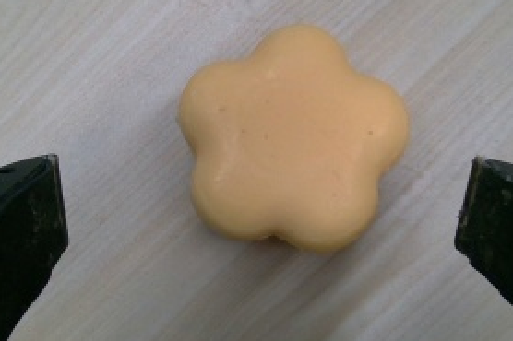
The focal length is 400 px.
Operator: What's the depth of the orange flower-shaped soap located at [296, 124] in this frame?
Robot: From the viewpoint of this photo, the orange flower-shaped soap located at [296, 124] is 10.3 cm away.
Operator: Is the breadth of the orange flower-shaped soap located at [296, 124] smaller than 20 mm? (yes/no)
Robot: no
